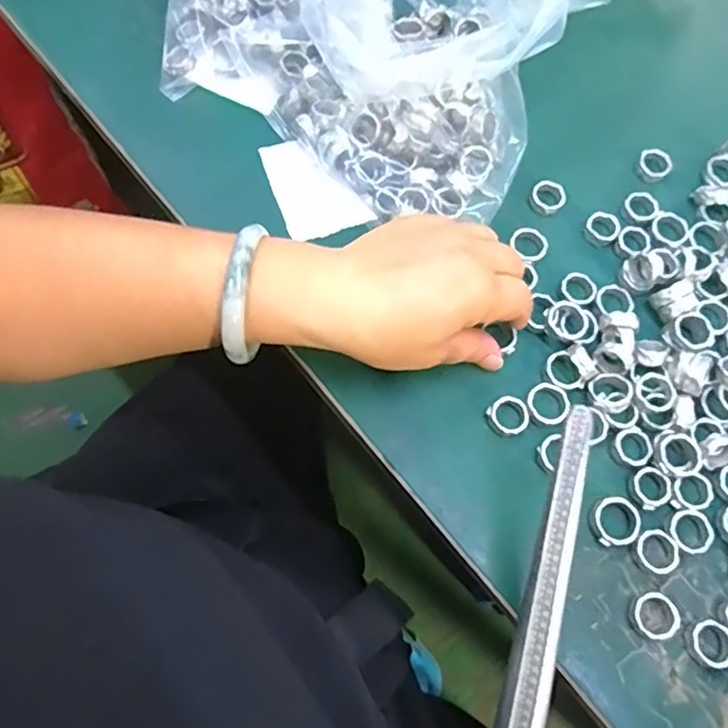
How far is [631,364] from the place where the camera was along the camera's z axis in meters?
0.329

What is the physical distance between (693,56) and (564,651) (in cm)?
41.4

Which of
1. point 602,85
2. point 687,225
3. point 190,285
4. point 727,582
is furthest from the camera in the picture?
point 602,85

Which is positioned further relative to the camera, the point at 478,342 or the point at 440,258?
the point at 478,342

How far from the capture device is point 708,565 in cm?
31.0

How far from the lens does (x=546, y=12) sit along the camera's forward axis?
31.9 cm

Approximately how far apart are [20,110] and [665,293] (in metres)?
0.911

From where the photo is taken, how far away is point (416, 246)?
28.7 cm

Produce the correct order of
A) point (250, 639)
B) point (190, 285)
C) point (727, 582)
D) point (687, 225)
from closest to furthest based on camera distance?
point (250, 639), point (190, 285), point (727, 582), point (687, 225)

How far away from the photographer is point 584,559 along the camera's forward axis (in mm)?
308

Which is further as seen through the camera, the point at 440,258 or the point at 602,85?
the point at 602,85

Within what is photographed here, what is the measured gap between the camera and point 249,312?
26.9cm

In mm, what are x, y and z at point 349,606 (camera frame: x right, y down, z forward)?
(-9, 141, 347)

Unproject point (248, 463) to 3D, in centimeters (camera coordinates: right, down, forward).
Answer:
(-8.8, 7.6, 45.6)

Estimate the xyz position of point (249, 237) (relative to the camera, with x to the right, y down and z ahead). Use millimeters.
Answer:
(-53, -59, 276)

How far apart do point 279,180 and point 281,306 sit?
0.142 meters

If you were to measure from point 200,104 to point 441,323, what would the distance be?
0.823 ft

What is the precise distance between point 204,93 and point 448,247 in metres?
0.224

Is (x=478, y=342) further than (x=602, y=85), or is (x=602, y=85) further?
(x=602, y=85)

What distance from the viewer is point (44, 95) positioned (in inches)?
34.17

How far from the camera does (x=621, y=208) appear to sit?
37.6cm

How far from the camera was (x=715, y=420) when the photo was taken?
32.6 centimetres

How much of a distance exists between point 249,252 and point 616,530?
9.26 inches
